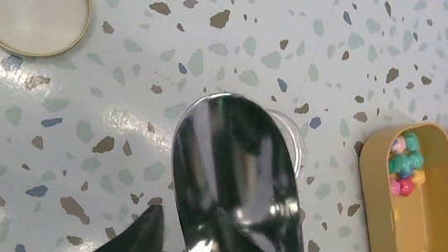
1. left or right to line up w/ the yellow tray seen at <414, 229>?
right
2. Does the extended centerline of the gripper come within 0.4 in of the shiny metal spoon? Return a boolean.
False
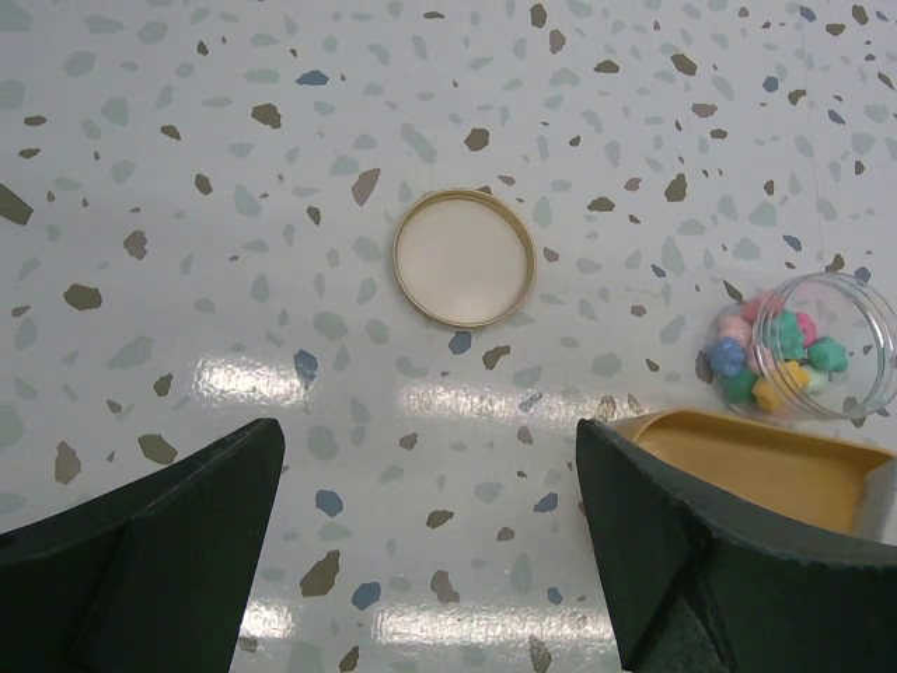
3. left or right to line up w/ the round lid?
right
